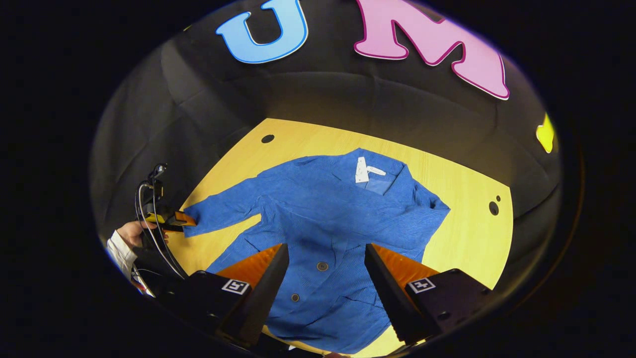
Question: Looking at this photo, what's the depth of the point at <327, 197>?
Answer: 15.3 inches

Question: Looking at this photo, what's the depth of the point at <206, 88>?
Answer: 18.8 inches

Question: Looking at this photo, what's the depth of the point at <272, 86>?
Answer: 17.5 inches

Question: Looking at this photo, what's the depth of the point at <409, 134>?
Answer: 16.1 inches

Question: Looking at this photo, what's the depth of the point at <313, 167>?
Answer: 17.8 inches

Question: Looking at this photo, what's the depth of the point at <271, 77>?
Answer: 15.6 inches

